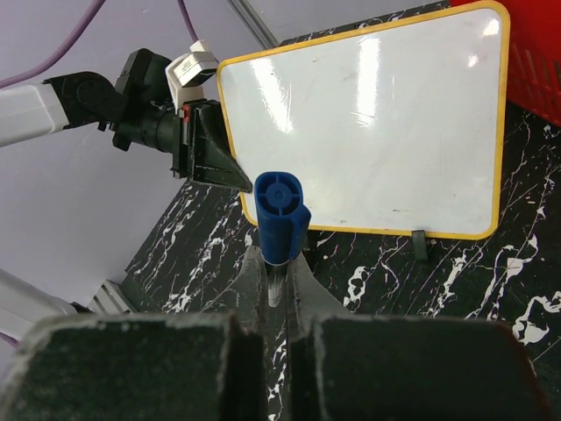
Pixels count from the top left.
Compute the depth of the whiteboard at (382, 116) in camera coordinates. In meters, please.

0.339 meters

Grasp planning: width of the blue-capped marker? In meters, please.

0.015 meters

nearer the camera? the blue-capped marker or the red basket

the blue-capped marker

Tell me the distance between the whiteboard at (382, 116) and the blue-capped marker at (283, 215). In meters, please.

0.279 meters

